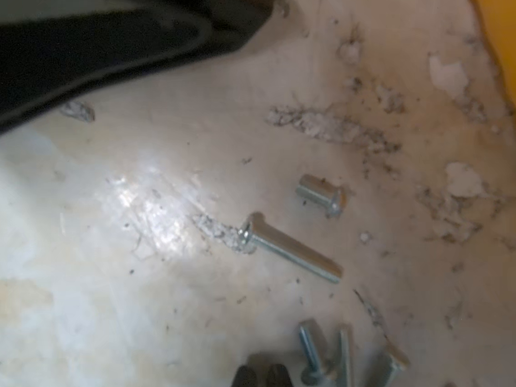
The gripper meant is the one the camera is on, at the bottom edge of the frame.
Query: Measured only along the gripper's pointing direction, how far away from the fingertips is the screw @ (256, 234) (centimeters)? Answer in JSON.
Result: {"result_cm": 1.5}
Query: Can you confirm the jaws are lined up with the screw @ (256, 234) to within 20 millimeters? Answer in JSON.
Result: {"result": false}
